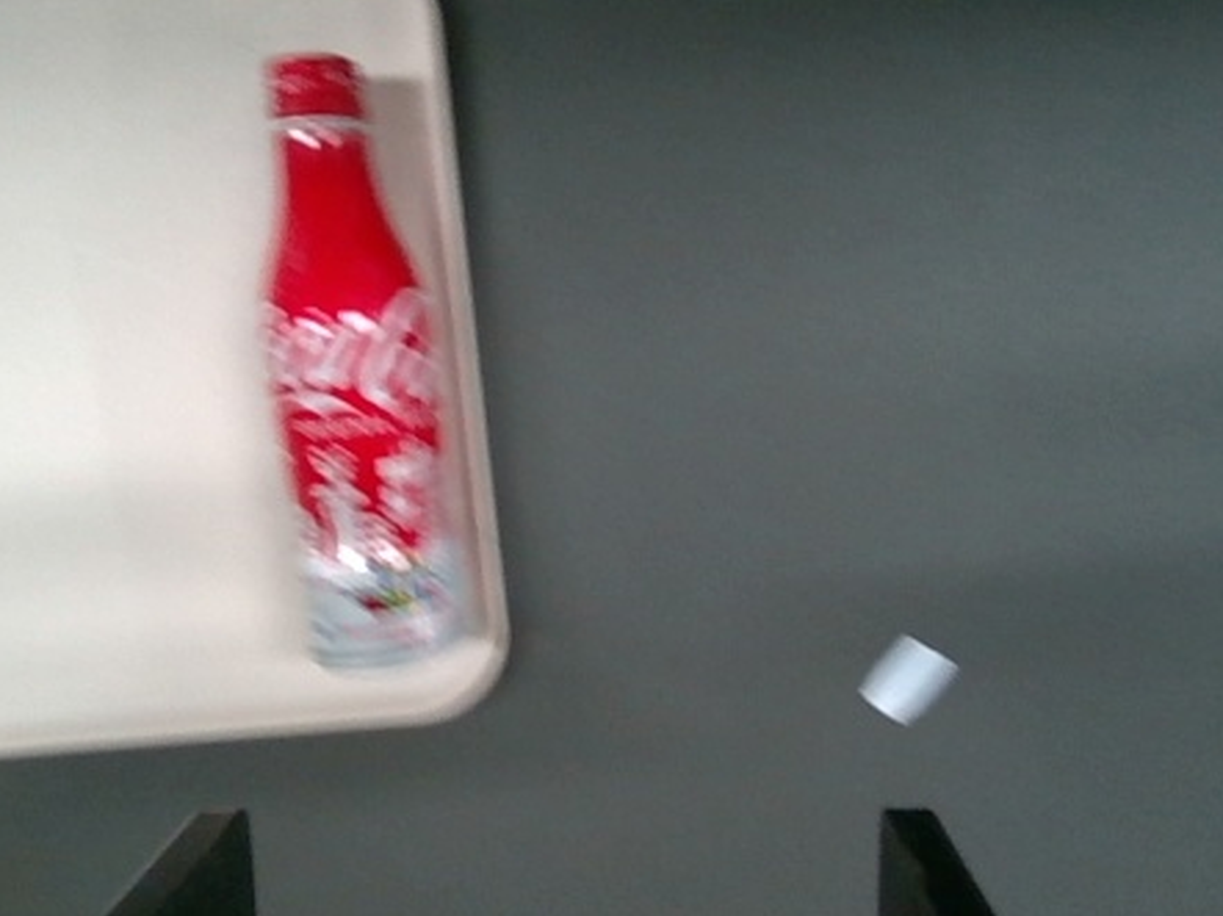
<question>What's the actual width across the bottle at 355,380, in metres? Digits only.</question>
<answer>0.050</answer>
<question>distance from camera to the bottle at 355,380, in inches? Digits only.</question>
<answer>12.9</answer>
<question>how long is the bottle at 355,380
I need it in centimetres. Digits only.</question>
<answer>19.1</answer>
